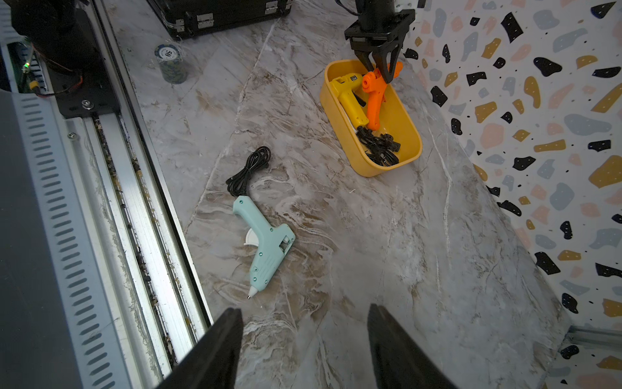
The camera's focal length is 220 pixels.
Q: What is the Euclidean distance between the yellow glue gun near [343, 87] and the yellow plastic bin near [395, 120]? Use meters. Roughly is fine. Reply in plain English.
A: Straight-line distance, the yellow glue gun near [343, 87] to the yellow plastic bin near [395, 120]: 0.14 m.
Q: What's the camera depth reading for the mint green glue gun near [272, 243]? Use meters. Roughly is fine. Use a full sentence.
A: The mint green glue gun near [272, 243] lies at roughly 0.34 m from the camera.
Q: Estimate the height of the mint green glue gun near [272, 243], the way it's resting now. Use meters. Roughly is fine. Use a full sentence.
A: As it sits, the mint green glue gun near [272, 243] is 0.03 m tall.
